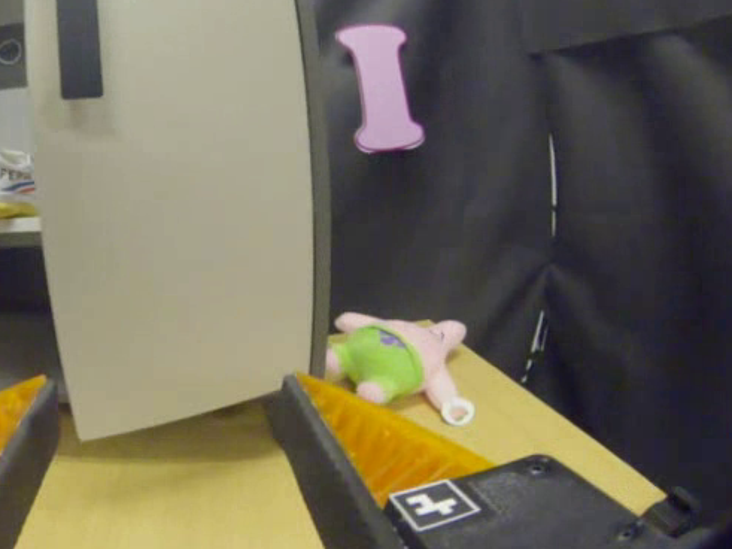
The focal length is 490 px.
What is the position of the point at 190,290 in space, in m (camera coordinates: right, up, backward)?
(-0.163, -0.018, -0.424)

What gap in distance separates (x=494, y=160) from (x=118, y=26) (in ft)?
3.06

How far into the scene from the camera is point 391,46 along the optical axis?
2.984 feet

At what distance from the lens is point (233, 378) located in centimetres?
48.5

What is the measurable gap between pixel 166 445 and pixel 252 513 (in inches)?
6.65

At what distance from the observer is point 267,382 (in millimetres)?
512

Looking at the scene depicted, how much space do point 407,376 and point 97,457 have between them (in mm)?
440

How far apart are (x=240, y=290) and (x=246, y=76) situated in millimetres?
232

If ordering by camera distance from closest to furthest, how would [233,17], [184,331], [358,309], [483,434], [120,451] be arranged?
[233,17] < [184,331] < [120,451] < [483,434] < [358,309]

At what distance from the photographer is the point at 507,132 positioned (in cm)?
107.7

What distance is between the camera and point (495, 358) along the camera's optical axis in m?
1.29

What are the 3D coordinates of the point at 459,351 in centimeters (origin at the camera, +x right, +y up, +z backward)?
(18.6, -16.2, -88.4)

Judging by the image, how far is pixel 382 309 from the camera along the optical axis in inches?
43.09

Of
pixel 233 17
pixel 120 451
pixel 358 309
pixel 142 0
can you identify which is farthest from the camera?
pixel 358 309

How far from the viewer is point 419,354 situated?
0.72 m

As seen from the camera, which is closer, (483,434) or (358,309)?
(483,434)

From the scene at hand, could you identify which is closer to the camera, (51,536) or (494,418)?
(51,536)

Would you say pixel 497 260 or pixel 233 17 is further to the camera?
pixel 497 260

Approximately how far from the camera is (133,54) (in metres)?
0.32

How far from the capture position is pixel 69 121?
31.1cm

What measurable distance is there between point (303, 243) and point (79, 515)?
0.41 m

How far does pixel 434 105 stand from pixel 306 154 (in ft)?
2.15

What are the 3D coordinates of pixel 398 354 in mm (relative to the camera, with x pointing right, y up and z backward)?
(56, -133, -712)
